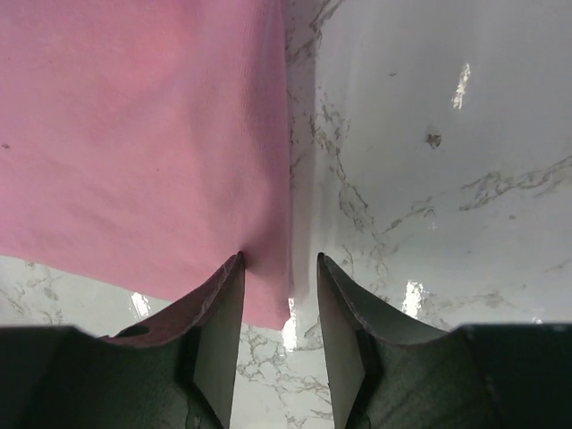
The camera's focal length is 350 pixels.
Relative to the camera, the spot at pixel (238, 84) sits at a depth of 12.3 centimeters.
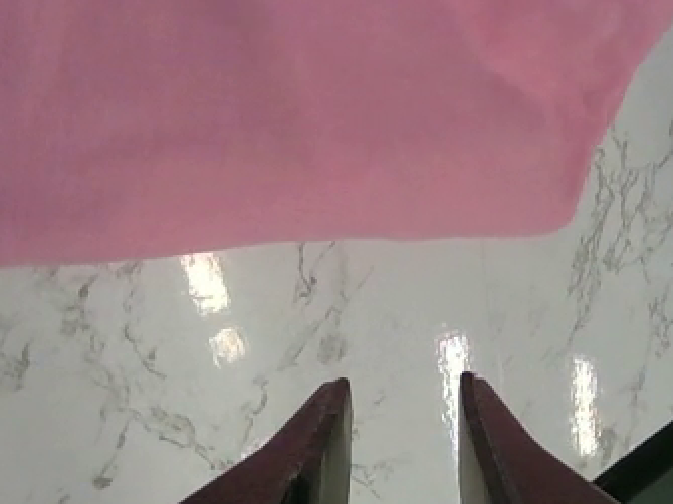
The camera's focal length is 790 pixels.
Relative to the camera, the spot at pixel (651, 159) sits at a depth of 37.7 centimeters.
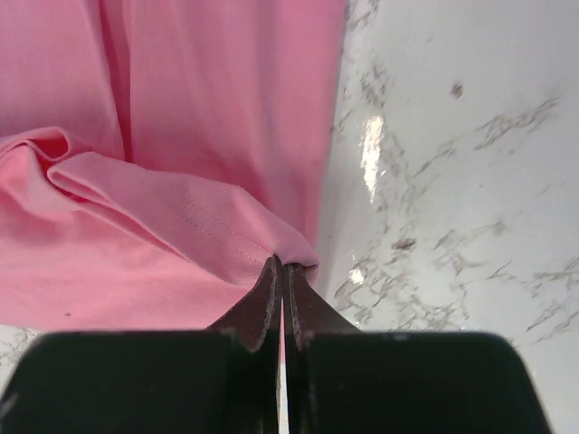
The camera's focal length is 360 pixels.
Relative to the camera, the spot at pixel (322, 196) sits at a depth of 19.2 centimeters.
